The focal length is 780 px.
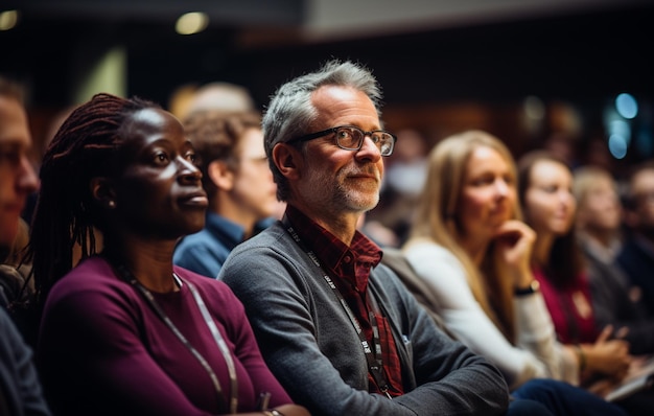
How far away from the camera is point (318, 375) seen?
1681mm

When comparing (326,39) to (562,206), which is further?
(326,39)

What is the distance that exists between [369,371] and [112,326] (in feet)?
2.51

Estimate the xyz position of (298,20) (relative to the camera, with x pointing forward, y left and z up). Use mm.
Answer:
(6660, 246, 1606)

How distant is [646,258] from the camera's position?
14.5 feet

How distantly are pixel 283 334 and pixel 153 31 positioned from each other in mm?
5837

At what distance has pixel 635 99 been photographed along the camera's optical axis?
25.9 feet

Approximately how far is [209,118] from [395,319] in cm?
112

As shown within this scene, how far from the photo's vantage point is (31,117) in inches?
292

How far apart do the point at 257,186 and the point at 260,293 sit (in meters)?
1.00

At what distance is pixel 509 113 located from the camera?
884 cm

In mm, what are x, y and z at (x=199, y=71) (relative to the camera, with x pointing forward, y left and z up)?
(7535, 1240, 1321)

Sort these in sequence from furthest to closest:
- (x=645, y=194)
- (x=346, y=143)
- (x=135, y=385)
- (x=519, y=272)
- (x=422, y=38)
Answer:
(x=422, y=38), (x=645, y=194), (x=519, y=272), (x=346, y=143), (x=135, y=385)

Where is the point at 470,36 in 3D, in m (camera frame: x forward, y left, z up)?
(6.70, -1.24, 1.48)

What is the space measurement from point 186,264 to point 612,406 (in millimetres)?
1376

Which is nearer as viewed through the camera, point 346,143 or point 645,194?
point 346,143

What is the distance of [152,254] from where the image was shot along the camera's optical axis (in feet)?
5.07

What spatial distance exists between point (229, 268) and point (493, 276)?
62.6 inches

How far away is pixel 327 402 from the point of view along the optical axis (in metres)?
1.66

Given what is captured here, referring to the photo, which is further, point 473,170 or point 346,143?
point 473,170

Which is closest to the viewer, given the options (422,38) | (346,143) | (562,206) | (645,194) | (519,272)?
(346,143)

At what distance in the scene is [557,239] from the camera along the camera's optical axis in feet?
12.2

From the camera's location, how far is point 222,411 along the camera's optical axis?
1.49m
